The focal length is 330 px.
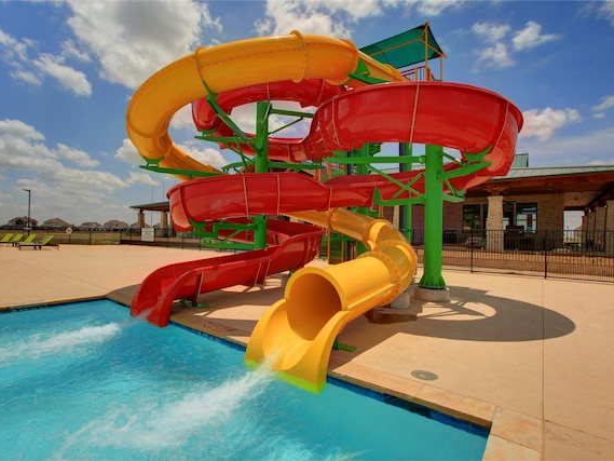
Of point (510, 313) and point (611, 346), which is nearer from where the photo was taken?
point (611, 346)

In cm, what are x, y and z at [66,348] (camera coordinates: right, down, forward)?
(-454, 222, 602)

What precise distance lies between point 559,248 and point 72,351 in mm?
25086

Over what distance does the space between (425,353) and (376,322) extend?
177cm

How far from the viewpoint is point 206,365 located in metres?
5.30

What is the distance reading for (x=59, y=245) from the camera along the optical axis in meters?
30.9

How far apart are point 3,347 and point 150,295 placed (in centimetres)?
289

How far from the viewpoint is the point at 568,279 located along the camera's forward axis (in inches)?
531

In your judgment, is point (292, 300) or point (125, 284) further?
point (125, 284)

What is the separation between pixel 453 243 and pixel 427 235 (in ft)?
54.3

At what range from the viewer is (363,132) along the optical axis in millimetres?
6484

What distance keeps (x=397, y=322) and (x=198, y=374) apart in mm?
4090

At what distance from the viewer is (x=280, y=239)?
1327 cm

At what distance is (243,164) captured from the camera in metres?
11.1

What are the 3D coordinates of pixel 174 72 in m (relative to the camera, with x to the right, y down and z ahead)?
(-2.98, -3.54, 7.25)

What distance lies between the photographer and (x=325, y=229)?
13.9m

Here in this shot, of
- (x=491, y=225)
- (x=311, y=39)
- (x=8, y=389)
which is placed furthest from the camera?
(x=491, y=225)

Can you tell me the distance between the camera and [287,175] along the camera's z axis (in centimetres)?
789

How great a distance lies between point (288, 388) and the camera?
4.43 meters

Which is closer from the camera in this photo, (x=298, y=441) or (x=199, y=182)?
(x=298, y=441)

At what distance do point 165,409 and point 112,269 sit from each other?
1336cm

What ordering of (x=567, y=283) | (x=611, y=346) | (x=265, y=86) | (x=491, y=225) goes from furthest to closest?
(x=491, y=225) → (x=567, y=283) → (x=265, y=86) → (x=611, y=346)

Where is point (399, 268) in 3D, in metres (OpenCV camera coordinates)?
(1.89, 0.77, 6.77)
